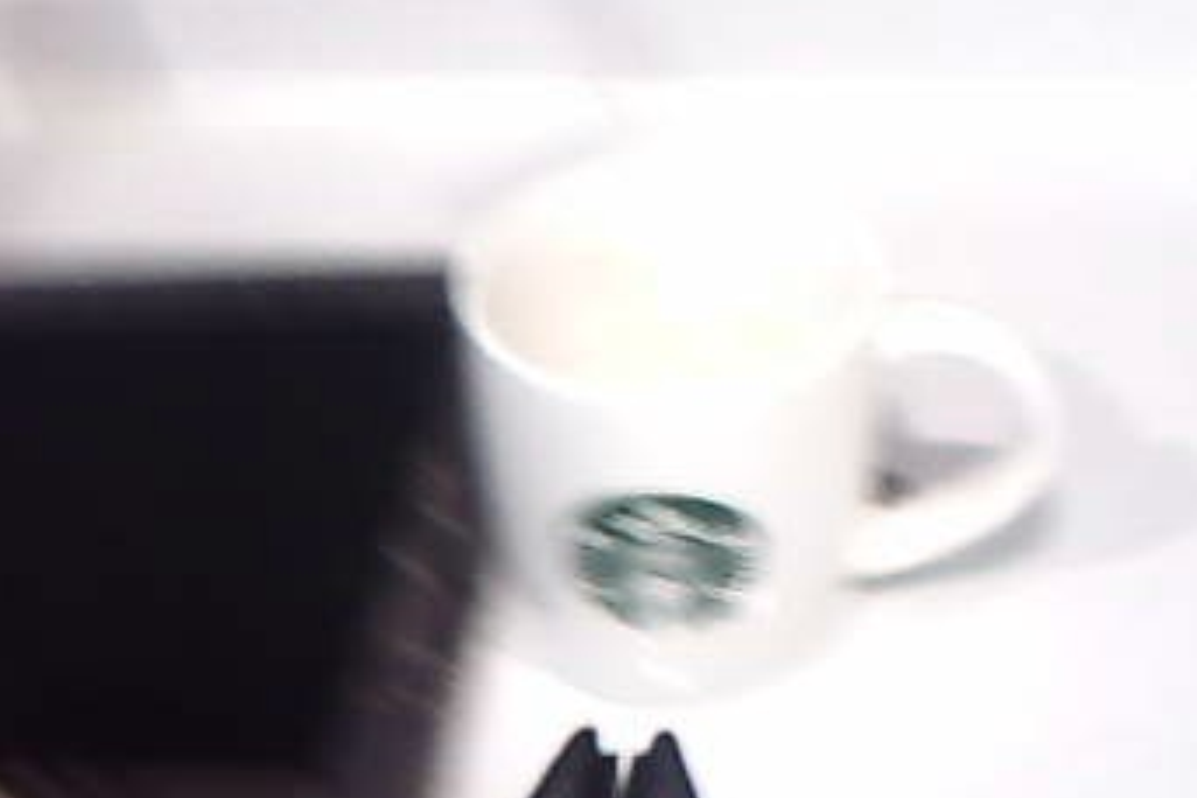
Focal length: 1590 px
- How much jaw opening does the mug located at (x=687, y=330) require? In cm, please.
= 10
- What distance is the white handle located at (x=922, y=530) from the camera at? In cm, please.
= 36
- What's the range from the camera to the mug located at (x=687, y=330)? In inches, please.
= 14
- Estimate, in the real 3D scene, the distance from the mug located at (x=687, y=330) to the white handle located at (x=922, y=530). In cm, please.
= 7
